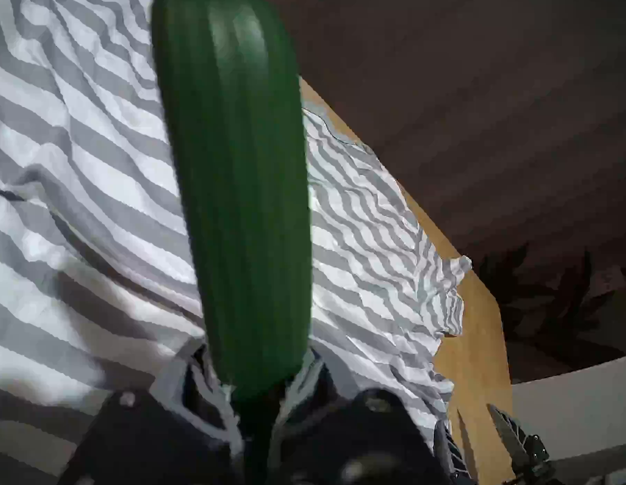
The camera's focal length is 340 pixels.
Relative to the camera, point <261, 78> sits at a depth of 60 millimetres.
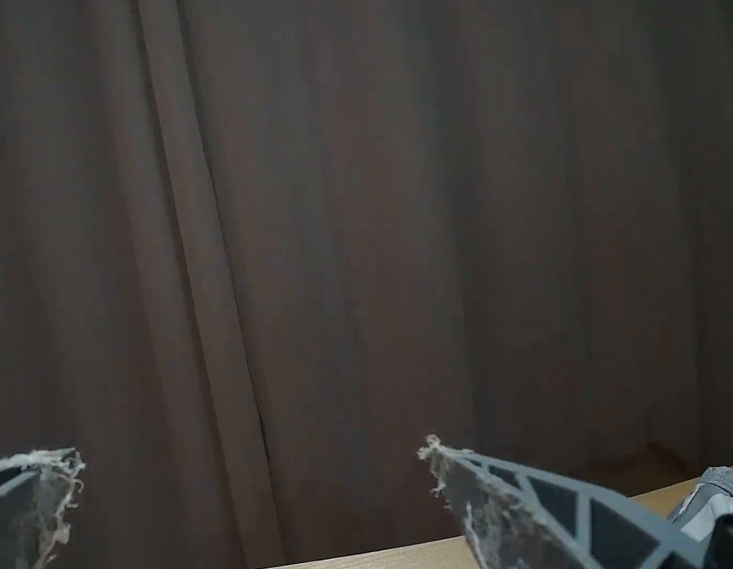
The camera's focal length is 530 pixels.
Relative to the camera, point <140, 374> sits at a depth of 873 millimetres.
